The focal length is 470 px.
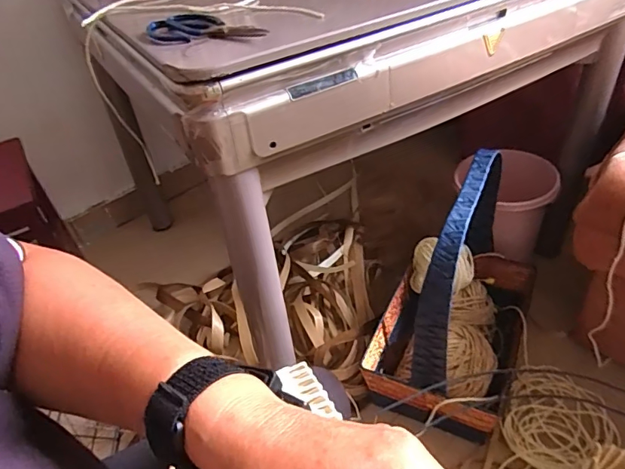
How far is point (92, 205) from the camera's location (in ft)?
5.227

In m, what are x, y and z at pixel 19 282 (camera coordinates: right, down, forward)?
(-0.181, 0.030, 0.293)

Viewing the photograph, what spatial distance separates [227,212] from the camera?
639 millimetres

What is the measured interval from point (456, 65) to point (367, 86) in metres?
0.170

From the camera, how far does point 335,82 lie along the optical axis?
0.606 m

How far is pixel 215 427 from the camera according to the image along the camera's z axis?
0.709 ft

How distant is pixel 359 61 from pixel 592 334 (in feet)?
2.540

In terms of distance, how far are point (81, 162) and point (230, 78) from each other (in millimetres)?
1186

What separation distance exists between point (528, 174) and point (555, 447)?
0.619m

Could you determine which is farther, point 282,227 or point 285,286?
point 282,227

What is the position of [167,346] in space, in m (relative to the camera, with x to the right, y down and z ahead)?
(-0.080, 0.061, 0.260)

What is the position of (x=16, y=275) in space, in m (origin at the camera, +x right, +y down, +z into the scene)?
(-0.184, 0.026, 0.295)

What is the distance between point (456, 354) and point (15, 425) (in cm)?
80.5

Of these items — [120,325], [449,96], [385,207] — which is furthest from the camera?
[385,207]

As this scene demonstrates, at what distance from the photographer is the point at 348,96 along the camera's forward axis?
2.016 ft

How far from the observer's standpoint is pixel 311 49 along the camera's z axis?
566 mm

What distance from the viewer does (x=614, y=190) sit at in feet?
2.586

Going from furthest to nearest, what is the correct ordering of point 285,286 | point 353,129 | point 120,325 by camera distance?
point 285,286
point 353,129
point 120,325

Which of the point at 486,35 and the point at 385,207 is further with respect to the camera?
the point at 385,207

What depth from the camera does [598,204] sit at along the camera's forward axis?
820mm

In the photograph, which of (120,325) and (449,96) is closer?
(120,325)

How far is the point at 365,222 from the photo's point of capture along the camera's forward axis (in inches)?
57.45

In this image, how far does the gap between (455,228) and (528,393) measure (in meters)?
0.521
